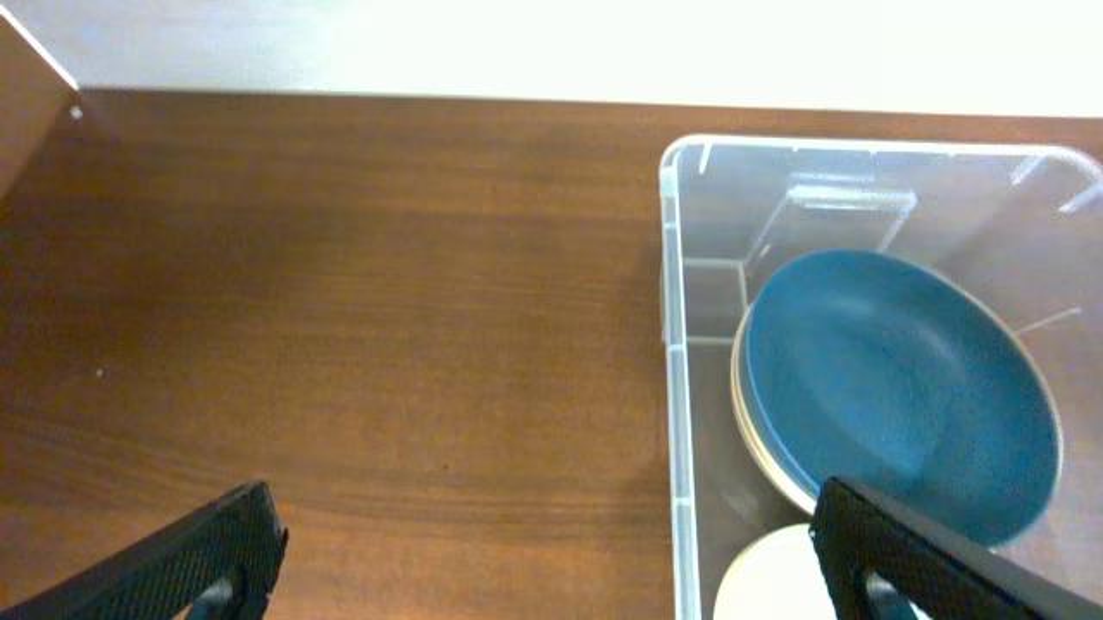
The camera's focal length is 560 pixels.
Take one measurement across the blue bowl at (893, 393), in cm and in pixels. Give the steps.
Actual size ≈ 20.2 cm
Edge pixels: (735, 359), (1057, 424)
Size in pixels = sqrt((1057 - 735)^2 + (424 - 359)^2) = 328 px
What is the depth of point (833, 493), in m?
0.091
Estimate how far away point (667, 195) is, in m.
0.348
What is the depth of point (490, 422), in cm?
42.5
